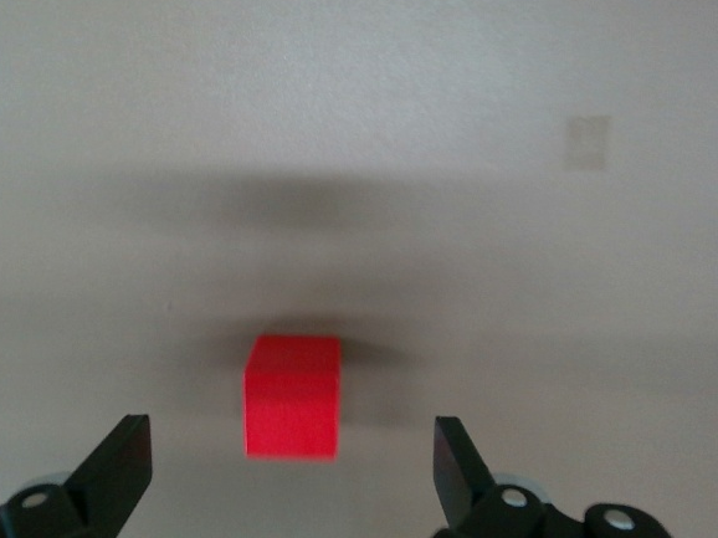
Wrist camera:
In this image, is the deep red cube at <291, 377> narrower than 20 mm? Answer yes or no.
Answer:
no
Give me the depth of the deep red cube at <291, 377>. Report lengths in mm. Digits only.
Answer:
244
